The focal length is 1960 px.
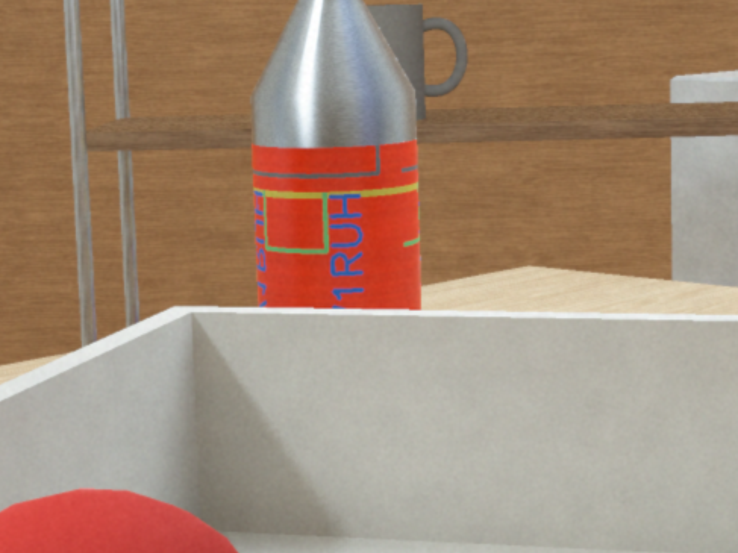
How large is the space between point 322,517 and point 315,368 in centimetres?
4.8

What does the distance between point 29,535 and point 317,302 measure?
0.420m

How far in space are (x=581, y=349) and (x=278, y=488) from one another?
0.359ft

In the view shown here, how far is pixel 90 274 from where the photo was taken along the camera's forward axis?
1.597 m

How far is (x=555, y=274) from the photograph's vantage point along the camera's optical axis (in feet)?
3.868

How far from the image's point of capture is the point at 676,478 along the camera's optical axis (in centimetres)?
59.1

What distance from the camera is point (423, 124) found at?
1.564 metres

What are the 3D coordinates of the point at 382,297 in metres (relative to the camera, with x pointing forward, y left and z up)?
(0.778, -0.005, -0.008)

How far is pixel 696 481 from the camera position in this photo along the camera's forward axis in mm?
589

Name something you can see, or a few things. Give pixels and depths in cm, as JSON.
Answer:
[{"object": "bottle", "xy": [335, 152], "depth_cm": 76.5}]

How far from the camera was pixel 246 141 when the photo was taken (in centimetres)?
157.6

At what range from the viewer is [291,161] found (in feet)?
2.524

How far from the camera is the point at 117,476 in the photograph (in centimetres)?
57.0

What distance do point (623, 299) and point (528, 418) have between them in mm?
492

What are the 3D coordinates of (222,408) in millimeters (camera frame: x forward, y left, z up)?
(628, 47, -42)
